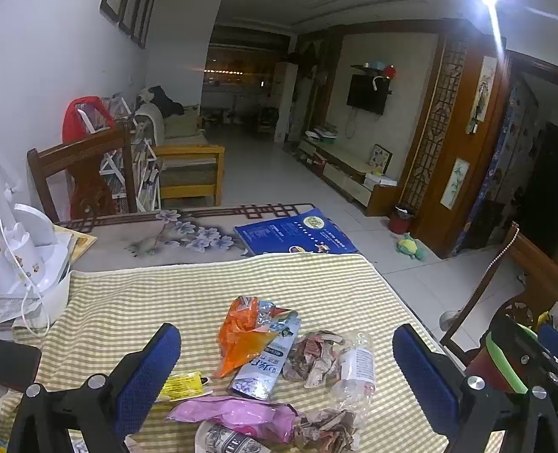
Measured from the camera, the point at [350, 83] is 321.6 centimeters away.
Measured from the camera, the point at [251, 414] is 22.6 centimeters away.
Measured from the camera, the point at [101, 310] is 35.7 centimeters away.
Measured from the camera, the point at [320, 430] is 21.6 centimeters away.
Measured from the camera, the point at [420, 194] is 240.8 centimeters away.
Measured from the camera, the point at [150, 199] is 129.8 centimeters away.
